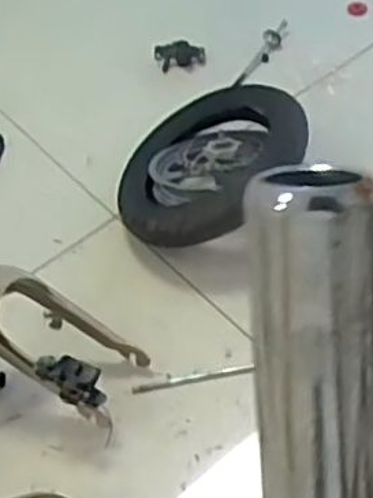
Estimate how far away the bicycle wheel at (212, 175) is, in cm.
111.6
